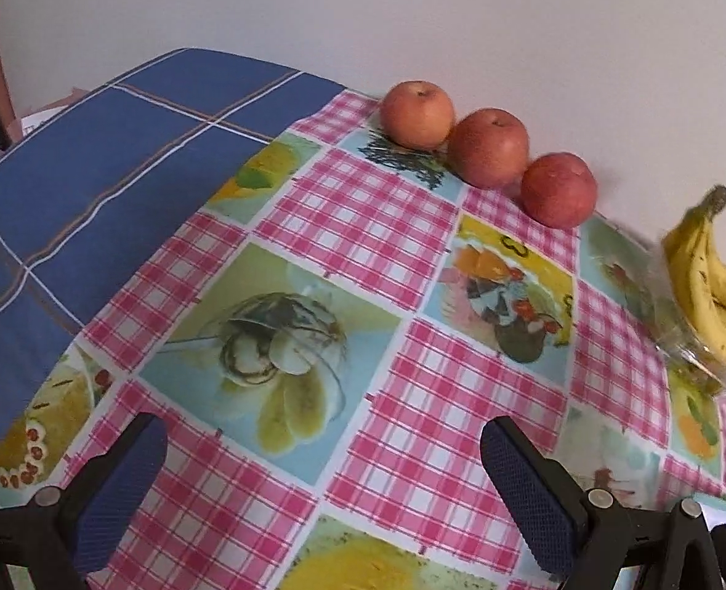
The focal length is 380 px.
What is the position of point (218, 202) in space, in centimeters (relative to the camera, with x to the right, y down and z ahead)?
(-10.7, -7.0, 26.4)

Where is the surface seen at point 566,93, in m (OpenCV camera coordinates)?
(0.220, -0.210, 0.316)

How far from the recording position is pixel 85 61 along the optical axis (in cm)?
50.3

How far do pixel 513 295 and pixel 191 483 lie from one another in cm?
24.5

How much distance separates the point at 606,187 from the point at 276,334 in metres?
0.395

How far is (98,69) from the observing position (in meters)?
0.505

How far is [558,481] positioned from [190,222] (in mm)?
264

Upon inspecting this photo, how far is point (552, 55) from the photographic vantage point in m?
0.294

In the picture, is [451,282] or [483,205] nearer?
[451,282]

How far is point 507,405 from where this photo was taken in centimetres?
22.1

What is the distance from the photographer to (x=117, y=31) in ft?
1.435

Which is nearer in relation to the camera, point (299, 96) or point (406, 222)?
point (406, 222)

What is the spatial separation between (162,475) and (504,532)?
0.633ft

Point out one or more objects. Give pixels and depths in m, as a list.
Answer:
- blue cloth (67,192): 0.243 m

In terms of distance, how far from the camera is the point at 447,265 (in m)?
0.269

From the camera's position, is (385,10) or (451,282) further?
(385,10)

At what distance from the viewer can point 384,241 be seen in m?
0.269

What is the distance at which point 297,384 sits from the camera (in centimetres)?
20.3
